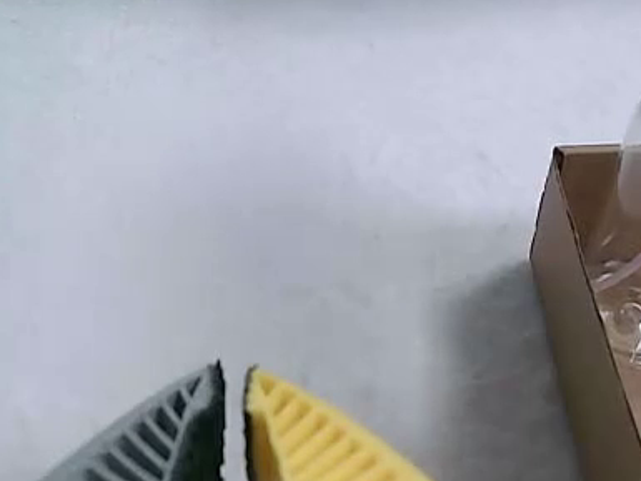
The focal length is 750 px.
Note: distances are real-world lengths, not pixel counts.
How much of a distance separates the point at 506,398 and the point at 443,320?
0.04m

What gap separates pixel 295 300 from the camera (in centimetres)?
27.7

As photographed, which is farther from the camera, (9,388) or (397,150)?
(397,150)

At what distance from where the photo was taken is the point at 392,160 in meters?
0.33

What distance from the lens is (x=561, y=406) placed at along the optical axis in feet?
0.80

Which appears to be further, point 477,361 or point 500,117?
point 500,117

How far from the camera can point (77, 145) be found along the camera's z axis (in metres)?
0.34

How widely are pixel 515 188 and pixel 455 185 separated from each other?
0.079 feet

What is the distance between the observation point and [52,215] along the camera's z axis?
0.31 metres

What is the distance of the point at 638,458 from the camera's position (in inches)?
7.10

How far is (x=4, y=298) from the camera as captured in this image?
281 mm

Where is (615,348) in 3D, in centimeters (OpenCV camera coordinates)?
(9.8, 3.6, 25.8)

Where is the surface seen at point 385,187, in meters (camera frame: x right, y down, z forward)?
(0.027, -0.022, 0.317)

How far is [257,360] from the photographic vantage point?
0.850 feet

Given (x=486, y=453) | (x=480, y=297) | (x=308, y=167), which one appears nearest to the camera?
(x=486, y=453)

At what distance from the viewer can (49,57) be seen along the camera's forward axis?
398mm

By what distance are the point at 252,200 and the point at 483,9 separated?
0.615ft

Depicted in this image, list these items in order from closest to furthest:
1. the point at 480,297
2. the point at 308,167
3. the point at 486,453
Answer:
the point at 486,453 < the point at 480,297 < the point at 308,167

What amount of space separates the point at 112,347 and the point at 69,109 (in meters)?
0.15

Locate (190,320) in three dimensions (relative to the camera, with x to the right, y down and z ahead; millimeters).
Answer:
(-47, 29, 272)

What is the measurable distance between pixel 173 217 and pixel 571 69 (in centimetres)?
20.5

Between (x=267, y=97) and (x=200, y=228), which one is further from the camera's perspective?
(x=267, y=97)
